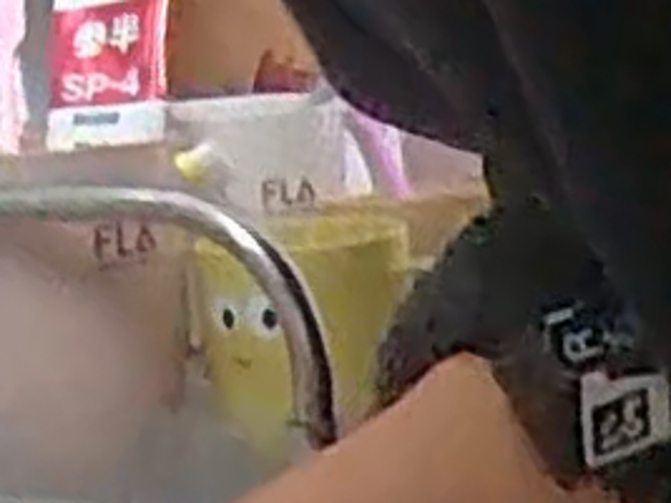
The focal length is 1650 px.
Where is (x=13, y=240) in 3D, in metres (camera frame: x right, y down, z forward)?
(-0.097, -0.003, 0.494)

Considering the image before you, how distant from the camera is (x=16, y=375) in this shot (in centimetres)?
49.8

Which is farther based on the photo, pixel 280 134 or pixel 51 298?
pixel 280 134

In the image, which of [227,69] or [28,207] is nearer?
[28,207]

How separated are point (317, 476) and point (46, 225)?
0.173 meters

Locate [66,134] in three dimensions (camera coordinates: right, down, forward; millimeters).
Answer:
(-95, -41, 579)

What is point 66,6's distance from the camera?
1.968 ft

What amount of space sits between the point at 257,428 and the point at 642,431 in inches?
9.16

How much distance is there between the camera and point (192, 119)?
604 mm

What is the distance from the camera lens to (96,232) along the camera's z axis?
1.680 feet

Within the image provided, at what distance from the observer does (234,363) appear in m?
0.546

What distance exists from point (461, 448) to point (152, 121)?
24.8 centimetres

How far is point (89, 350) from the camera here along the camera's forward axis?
51.0 cm

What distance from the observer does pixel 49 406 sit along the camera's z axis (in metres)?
0.503

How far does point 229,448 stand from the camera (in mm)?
543

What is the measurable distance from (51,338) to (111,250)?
3.4 cm

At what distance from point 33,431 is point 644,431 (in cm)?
22.6

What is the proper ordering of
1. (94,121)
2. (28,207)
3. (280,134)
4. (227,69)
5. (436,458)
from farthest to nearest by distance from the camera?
(227,69), (280,134), (94,121), (28,207), (436,458)

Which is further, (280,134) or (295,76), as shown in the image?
(295,76)

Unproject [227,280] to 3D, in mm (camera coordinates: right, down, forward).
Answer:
(-36, 10, 544)

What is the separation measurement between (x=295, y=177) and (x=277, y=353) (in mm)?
103

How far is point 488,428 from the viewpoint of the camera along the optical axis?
0.364 metres

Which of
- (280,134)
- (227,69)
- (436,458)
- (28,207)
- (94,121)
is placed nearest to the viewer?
(436,458)
